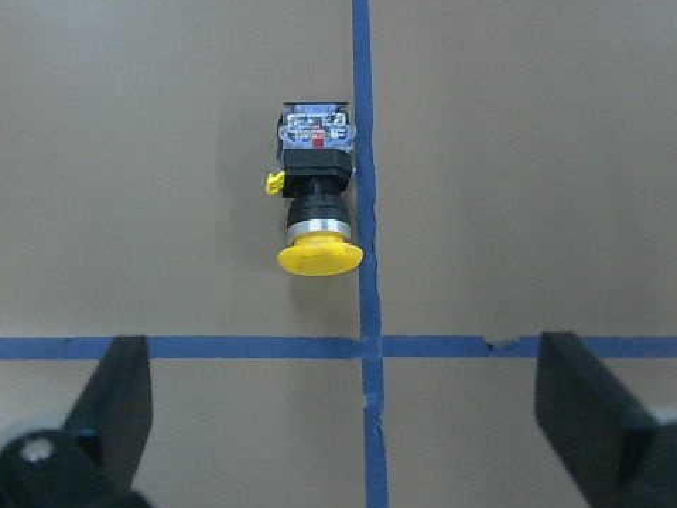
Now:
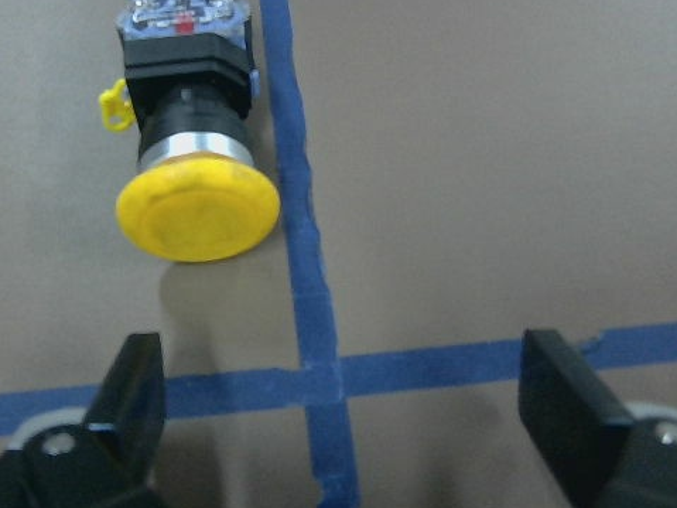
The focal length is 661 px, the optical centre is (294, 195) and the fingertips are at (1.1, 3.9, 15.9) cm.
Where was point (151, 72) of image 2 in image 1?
[299, 173]
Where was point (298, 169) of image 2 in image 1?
[369, 221]
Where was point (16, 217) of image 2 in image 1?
[208, 233]
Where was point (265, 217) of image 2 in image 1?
[354, 264]
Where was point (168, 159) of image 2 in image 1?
[308, 232]
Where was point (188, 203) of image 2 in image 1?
[319, 259]
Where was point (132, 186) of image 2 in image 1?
[290, 249]
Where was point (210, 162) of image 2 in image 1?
[331, 239]
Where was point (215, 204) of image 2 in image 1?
[331, 260]
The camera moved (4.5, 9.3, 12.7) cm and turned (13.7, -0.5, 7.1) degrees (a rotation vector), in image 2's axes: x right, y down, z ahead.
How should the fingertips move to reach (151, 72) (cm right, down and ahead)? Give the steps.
Match in image 1: (299, 173)
Lens distortion: small
Corrected for the turn = (299, 173) rotated by (-13.7, 0.5, -7.1) degrees = (312, 332)
Parallax in y = 332 - 72 = 260 px
Pixels from centre = 332 - 195 = 137 px
Depth = (focal length · move down - pixels from centre · move ahead) / parallax = (661 · 9.3 - 137 · 12.7) / 260 = (6147.3 - 1739.9) / 260 = 4407.4 / 260 = 17.0 cm
Right of the camera = (x - centre x) · depth / focal length = (151 - 294) · 17.0 / 661 = -3.7 cm
Down from the camera = (y - centre y) · depth / focal length = (72 - 195) · 17.0 / 661 = -3.2 cm
From the fingertips = (right, down, depth) - fingertips = (-3.7, -3.2, 17.0) - (1.1, 3.9, 15.9) = (-4.8, -7.1, 1.1) cm
Between the fingers? no
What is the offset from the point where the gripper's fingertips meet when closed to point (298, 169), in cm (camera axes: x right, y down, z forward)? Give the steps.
Match in image 1: (369, 221)
Lens distortion: small
Corrected for the turn = (369, 221) rotated by (-13.7, 0.5, -7.1) degrees = (391, 373)
Parallax in y = 373 - 169 = 204 px
Pixels from centre = 373 - 195 = 178 px
Depth = (focal length · move down - pixels from centre · move ahead) / parallax = (661 · 9.3 - 178 · 12.7) / 204 = (6147.3 - 2260.6) / 204 = 3886.7 / 204 = 19.1 cm
Right of the camera = (x - centre x) · depth / focal length = (298 - 294) · 19.1 / 661 = 0.1 cm
Down from the camera = (y - centre y) · depth / focal length = (169 - 195) · 19.1 / 661 = -0.8 cm
From the fingertips = (right, down, depth) - fingertips = (0.1, -0.8, 19.1) - (1.1, 3.9, 15.9) = (-1.0, -4.7, 3.2) cm
Between the fingers? no
